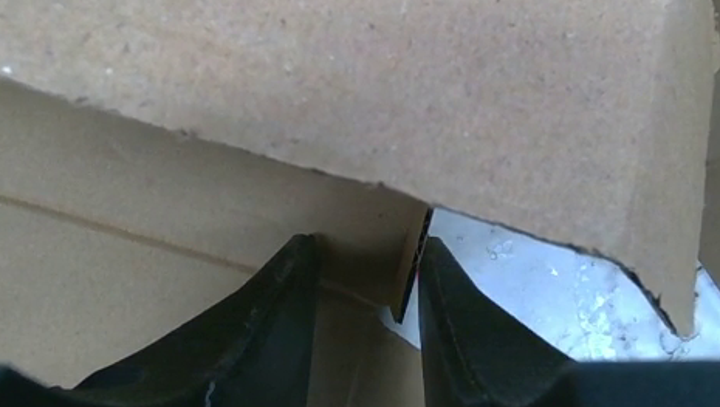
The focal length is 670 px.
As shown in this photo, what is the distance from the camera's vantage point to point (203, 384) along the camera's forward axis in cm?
7.0

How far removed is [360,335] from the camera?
0.16 metres

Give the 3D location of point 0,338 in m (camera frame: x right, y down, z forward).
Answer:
(-0.075, 0.028, 0.146)

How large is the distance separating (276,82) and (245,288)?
2.50 inches

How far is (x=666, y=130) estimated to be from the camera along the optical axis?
6.4cm

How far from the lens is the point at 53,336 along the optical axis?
14.7 centimetres

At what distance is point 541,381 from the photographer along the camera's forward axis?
0.07 metres

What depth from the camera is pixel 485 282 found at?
0.532 ft

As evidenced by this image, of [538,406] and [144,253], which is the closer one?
[538,406]

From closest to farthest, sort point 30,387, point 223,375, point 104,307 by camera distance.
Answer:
point 30,387
point 223,375
point 104,307

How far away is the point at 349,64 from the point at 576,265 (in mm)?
126

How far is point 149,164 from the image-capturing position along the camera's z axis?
14.9cm

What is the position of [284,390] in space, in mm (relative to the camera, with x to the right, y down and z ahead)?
(-11, 28, 103)

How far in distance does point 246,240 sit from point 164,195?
0.02m

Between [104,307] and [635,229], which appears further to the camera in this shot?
[104,307]

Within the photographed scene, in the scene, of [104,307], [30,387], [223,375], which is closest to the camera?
[30,387]

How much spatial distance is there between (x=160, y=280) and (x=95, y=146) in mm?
32

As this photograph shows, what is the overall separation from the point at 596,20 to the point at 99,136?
117mm

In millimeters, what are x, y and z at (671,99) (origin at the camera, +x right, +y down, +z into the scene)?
(31, -10, 65)

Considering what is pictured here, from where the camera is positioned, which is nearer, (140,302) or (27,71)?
(27,71)

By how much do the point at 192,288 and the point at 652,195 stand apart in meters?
0.11

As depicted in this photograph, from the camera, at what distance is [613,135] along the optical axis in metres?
0.06

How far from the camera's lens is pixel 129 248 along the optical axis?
0.15 meters
